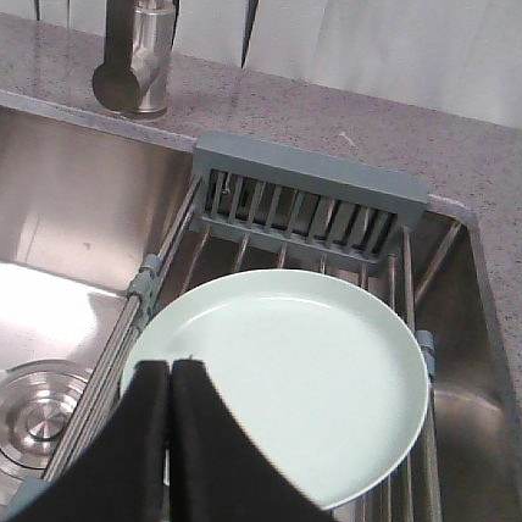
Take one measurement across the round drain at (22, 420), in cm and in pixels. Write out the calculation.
Real size ~ 11.0 cm
Endpoints: (0, 467), (51, 360)
Apparent size = sqrt((51 - 0)**2 + (467 - 360)**2) = 119 px
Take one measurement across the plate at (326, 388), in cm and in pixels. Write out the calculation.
Real size ~ 17.8 cm
Endpoints: (176, 298), (414, 441)
Apparent size = sqrt((414 - 176)**2 + (441 - 298)**2) = 278 px
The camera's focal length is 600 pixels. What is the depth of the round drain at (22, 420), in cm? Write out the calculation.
Depth = focal length * real size / apparent size = 600 * 11.0 / 119 = 55.5 cm
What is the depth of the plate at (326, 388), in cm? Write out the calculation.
Depth = focal length * real size / apparent size = 600 * 17.8 / 278 = 38.4 cm
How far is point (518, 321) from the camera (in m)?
0.386
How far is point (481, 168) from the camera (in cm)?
53.2
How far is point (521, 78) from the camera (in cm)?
57.6
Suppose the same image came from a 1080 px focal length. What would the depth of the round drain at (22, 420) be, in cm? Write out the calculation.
Depth = focal length * real size / apparent size = 1080 * 11.0 / 119 = 99.8 cm
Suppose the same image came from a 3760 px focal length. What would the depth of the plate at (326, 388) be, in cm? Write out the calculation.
Depth = focal length * real size / apparent size = 3760 * 17.8 / 278 = 240.7 cm
